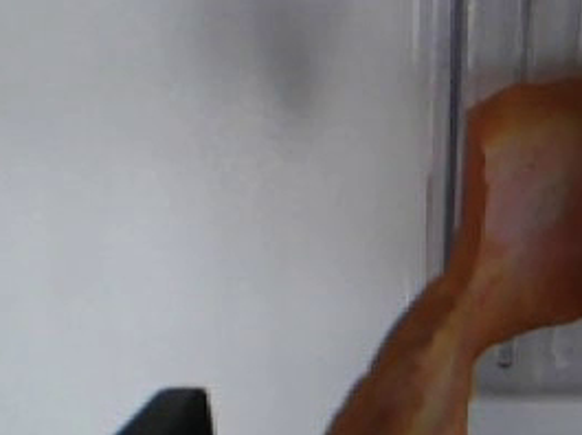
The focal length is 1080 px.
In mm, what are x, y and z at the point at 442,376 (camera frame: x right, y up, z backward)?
(16, -17, -117)

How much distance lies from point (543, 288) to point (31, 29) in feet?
0.309

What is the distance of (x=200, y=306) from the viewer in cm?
19.7

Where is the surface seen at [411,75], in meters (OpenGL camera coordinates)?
(0.020, 0.023, -0.176)

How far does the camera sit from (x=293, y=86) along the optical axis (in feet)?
0.586

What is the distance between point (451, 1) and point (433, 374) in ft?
0.253

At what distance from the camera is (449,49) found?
0.174 metres

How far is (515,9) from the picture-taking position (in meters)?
0.171

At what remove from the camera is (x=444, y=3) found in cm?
17.1

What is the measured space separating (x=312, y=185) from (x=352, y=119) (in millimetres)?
14

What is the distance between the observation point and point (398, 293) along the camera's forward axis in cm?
19.4

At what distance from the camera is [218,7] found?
174mm

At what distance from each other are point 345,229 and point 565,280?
0.128 ft

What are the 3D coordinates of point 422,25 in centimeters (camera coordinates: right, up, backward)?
(2.1, 3.1, -17.3)

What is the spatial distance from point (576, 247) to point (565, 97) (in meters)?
0.026

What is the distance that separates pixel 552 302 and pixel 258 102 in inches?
2.40

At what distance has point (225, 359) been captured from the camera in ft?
0.659

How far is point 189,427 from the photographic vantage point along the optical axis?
10.8cm
